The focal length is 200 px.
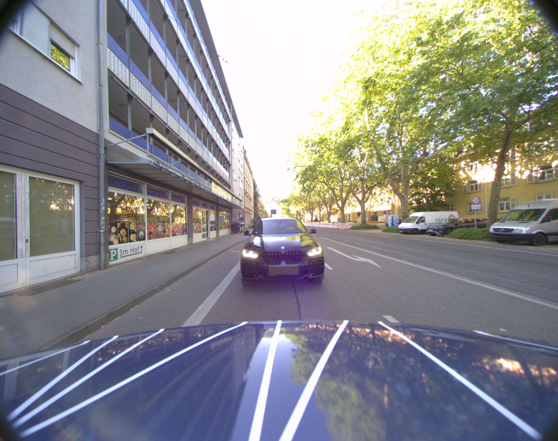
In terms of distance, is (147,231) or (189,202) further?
(189,202)

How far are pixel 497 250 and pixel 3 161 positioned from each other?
1782 centimetres

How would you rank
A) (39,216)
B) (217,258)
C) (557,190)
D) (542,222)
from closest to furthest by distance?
(39,216) → (217,258) → (542,222) → (557,190)

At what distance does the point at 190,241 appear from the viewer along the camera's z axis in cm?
1202

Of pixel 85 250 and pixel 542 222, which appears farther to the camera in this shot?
pixel 542 222

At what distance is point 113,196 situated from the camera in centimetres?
635

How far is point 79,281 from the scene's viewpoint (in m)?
5.06

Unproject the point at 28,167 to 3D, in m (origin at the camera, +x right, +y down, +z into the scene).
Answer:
(-5.18, -1.14, 4.03)

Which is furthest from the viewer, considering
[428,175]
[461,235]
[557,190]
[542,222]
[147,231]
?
[428,175]

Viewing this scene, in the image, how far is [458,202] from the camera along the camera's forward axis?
2931 cm

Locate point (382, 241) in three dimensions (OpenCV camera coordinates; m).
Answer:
(7.52, 1.39, 14.46)

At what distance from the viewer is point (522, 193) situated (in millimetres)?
21804

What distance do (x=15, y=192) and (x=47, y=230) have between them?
978 mm

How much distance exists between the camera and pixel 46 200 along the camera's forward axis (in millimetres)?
4468

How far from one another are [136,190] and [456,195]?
1545 inches

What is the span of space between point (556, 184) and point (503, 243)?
15344 mm

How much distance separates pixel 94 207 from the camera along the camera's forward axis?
18.0 ft

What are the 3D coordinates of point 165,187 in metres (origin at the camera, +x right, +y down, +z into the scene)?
(-5.27, -1.64, 9.01)

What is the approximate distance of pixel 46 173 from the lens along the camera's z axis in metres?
4.36

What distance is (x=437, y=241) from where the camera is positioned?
1495cm

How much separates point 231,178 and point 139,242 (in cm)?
1825

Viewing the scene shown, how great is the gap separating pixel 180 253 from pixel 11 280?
5860 mm

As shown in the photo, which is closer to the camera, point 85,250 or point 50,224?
point 50,224
